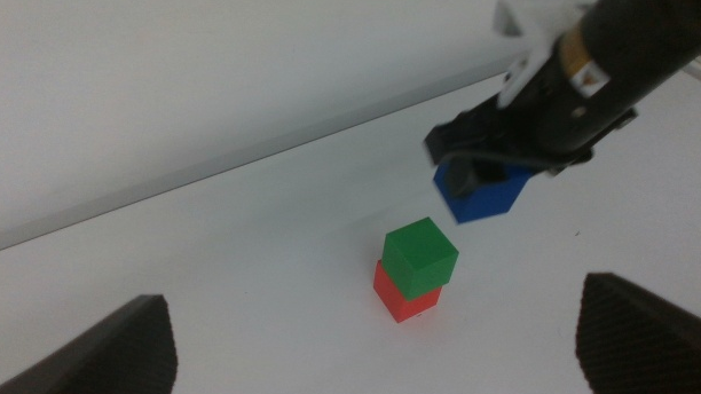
The range from the camera to the spot at column 402, row 63 is 76.3 centimetres.
The camera is separated from the blue cube at column 480, row 192 by 36.1 centimetres.
Of the spot at column 42, row 33 and the spot at column 133, row 227, the lower depth value goes to the spot at column 42, row 33.
